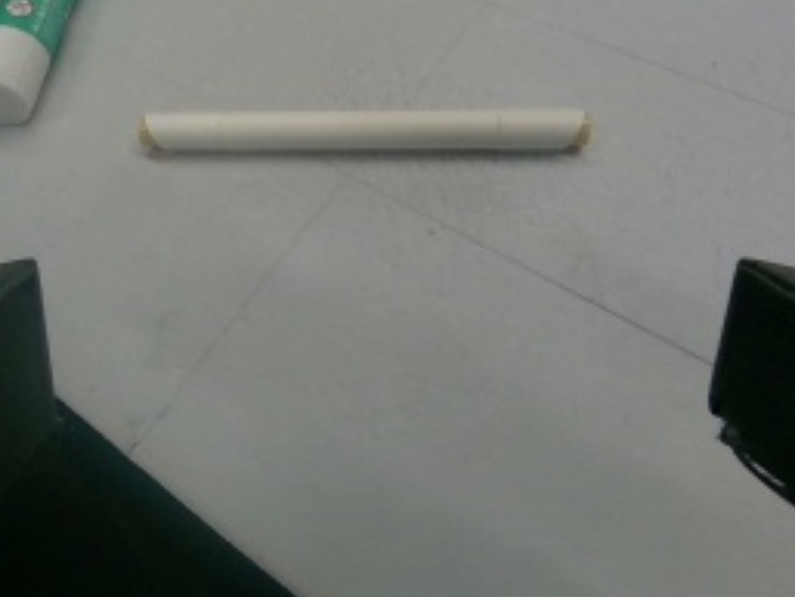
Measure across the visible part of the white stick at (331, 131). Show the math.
Physical size: about 14.5 cm
Endpoints: (140, 131), (589, 131)
Size in pixels = 589 - 140 = 449 px
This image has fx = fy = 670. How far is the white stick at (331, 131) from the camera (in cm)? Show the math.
Distance = focal length * physical size / size in pixels = 670 * 14.5 / 449 = 21.6 cm
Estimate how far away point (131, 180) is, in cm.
23.2
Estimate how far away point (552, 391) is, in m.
0.179
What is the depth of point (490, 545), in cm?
16.4
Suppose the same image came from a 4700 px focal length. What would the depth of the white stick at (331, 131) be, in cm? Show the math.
Distance = focal length * physical size / size in pixels = 4700 * 14.5 / 449 = 151.8 cm
